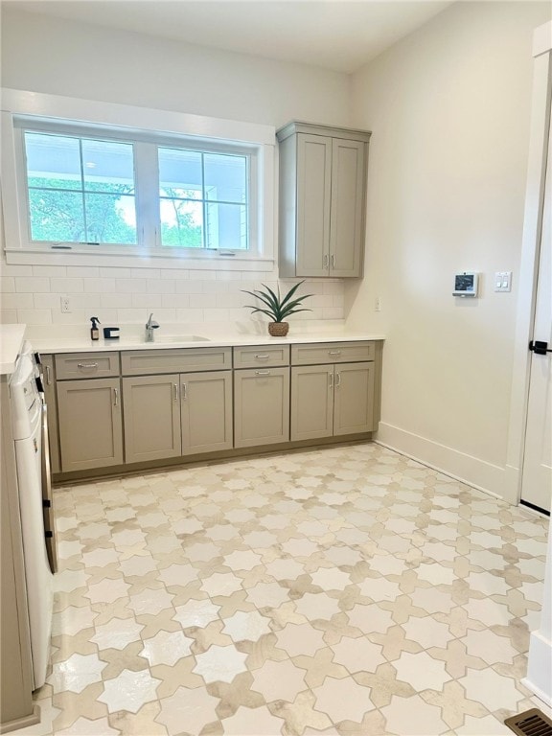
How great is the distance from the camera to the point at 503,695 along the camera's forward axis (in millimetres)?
1528

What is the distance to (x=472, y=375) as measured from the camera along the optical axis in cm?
317

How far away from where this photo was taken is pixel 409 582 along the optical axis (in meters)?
2.10

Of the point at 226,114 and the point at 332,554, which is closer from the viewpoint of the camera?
the point at 332,554

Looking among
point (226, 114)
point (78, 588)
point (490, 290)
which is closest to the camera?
point (78, 588)

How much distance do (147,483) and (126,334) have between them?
1.14m

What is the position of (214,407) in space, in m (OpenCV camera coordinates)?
(-0.44, 0.28, 3.49)

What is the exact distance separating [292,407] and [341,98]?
2691mm

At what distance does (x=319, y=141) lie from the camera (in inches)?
152

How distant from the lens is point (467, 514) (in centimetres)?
276

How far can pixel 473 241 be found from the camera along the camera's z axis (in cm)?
310

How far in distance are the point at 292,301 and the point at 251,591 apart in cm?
263

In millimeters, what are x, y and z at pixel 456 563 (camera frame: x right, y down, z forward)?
(821, 886, 2252)

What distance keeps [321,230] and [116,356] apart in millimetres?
1909

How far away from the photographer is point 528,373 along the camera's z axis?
9.15 ft

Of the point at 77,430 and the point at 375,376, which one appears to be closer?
the point at 77,430

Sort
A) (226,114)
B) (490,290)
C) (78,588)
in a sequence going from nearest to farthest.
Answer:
(78,588)
(490,290)
(226,114)

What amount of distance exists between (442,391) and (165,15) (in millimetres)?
3134

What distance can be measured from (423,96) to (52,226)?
275 cm

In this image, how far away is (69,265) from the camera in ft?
11.4

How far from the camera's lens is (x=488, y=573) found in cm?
217

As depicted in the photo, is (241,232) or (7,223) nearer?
(7,223)

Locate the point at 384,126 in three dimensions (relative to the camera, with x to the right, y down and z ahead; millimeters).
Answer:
(847, -1884, 3857)
